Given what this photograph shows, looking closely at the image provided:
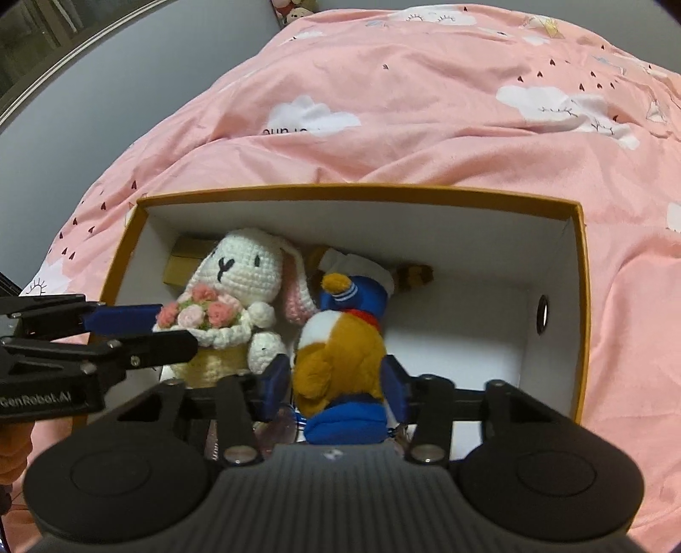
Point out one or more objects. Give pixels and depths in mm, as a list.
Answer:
- plush duck (341, 353): 162 mm
- box (575, 306): 107 mm

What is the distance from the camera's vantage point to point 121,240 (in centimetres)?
20.8

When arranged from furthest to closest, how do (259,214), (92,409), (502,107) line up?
(502,107)
(259,214)
(92,409)

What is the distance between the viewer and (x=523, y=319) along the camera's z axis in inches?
7.66

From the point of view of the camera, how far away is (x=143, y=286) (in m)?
0.233

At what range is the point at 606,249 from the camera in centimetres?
19.1

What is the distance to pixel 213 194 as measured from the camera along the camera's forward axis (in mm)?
178

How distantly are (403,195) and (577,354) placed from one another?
103 millimetres

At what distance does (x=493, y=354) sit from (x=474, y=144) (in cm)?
20.6

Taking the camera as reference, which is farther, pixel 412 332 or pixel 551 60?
pixel 551 60

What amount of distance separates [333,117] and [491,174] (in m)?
0.213

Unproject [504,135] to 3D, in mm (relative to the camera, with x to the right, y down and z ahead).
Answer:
(186, -168, 291)

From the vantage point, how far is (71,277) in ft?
1.155

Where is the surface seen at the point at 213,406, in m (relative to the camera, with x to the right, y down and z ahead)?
(-0.036, 0.035, 0.082)

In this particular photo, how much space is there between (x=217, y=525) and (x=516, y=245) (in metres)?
0.170

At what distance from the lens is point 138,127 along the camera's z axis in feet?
3.568

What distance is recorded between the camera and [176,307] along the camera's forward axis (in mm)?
177
